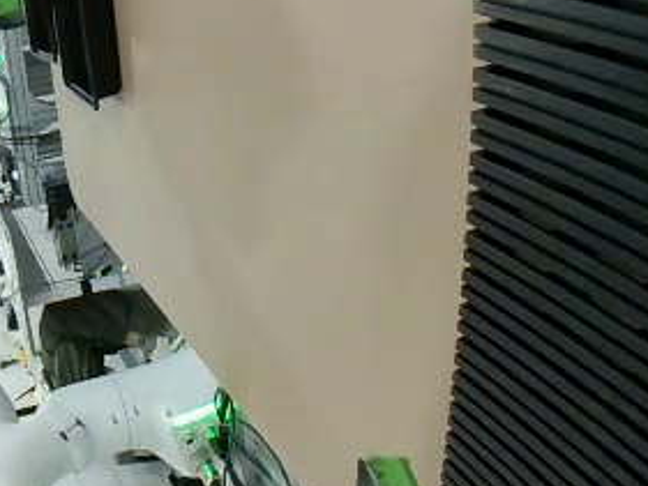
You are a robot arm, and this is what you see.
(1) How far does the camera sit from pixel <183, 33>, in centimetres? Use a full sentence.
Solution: Seen from the camera, pixel <183, 33> lies at a depth of 60.6 cm.
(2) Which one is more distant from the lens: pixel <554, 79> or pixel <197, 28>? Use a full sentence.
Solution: Between pixel <554, 79> and pixel <197, 28>, the one lying at greater depth is pixel <197, 28>.
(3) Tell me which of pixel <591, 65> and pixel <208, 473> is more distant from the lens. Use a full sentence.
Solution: Measured from the camera, the farther of pixel <591, 65> and pixel <208, 473> is pixel <208, 473>.
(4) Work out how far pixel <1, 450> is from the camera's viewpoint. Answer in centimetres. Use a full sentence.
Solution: The depth of pixel <1, 450> is 97.5 cm.
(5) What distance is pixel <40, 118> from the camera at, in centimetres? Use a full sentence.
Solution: The z-distance from the camera to pixel <40, 118> is 252.3 cm.
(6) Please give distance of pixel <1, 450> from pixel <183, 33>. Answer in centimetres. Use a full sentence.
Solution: A string stretched from pixel <1, 450> to pixel <183, 33> would measure 63.6 cm.
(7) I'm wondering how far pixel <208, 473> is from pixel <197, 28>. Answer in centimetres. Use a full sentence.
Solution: Pixel <208, 473> lies at a distance from pixel <197, 28> of about 74.3 cm.
